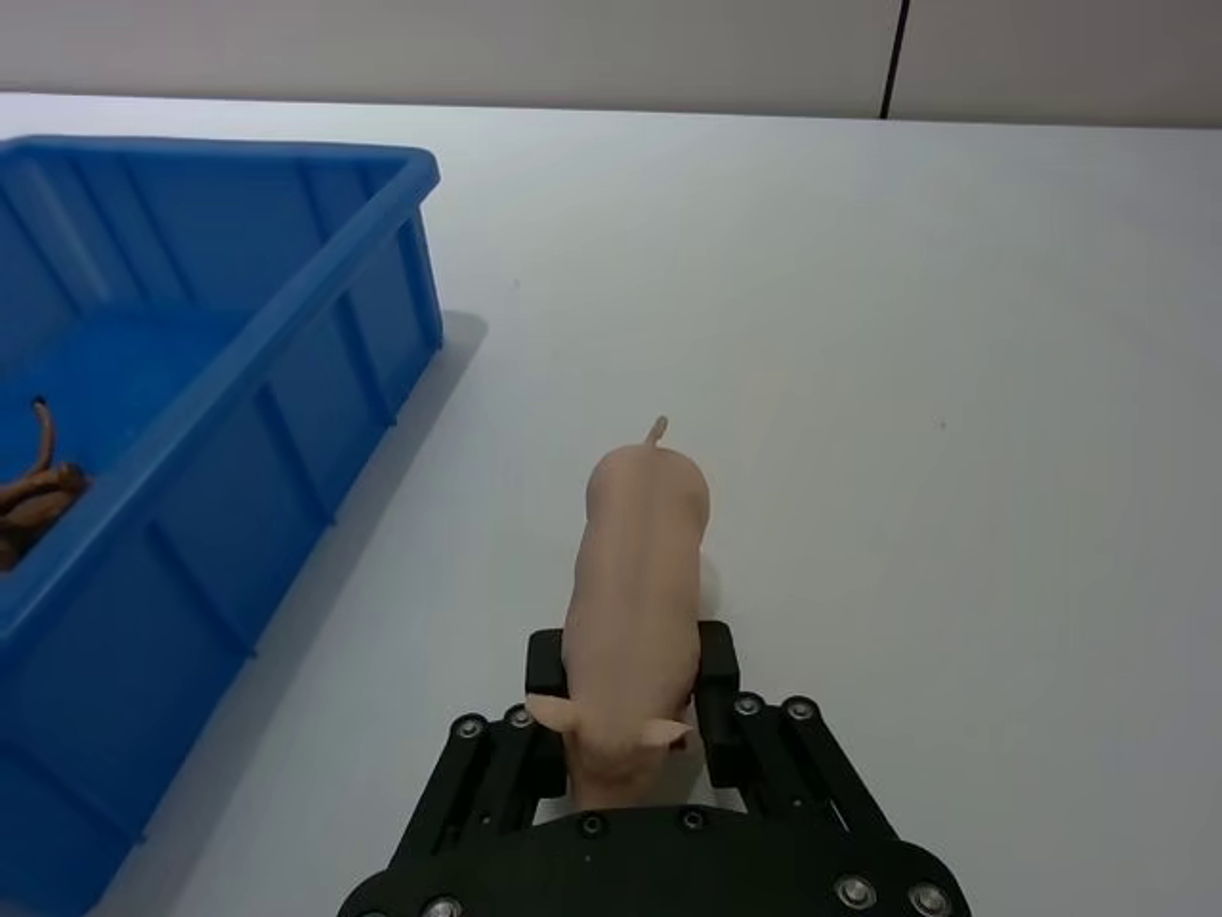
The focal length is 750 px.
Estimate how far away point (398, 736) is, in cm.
18.2
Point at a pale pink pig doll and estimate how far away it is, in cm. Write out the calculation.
Location: (634, 610)
Edges: (571, 599), (698, 635)
Apparent size = √((698 − 571)² + (635 − 599)²) = 132 px
True size ≈ 2.8 cm
Depth = focal length × true size / apparent size = 750 × 2.8 / 132 = 15.9 cm
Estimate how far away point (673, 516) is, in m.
0.172
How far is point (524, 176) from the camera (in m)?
0.412
